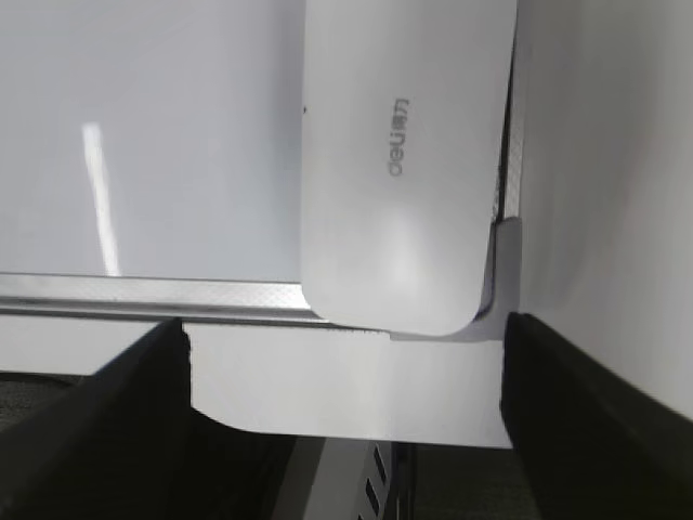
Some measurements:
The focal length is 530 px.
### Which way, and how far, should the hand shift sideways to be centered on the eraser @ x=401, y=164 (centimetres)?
right 2.0 cm

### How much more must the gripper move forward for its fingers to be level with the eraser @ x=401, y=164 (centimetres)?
6.6 cm

